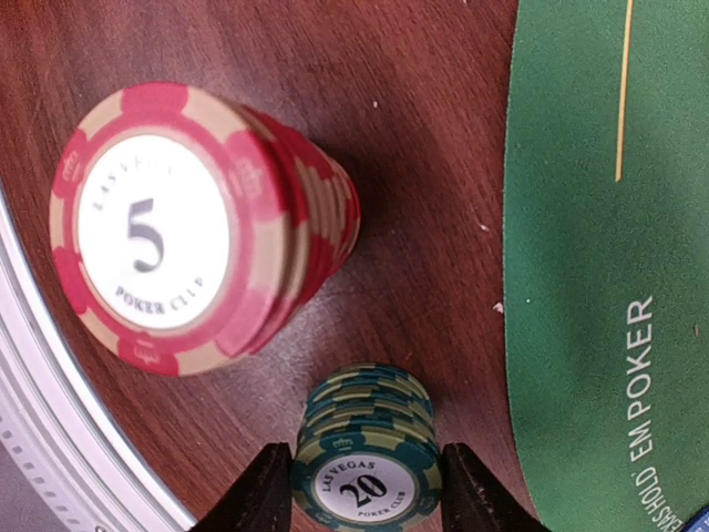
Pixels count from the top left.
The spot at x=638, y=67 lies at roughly eight centimetres from the camera.
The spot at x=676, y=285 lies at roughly nine centimetres from the camera.
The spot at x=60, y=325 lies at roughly twelve centimetres from the camera.
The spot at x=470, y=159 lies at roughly nine centimetres from the camera.
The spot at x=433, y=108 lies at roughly nine centimetres from the camera.
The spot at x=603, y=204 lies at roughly nine centimetres from the camera.
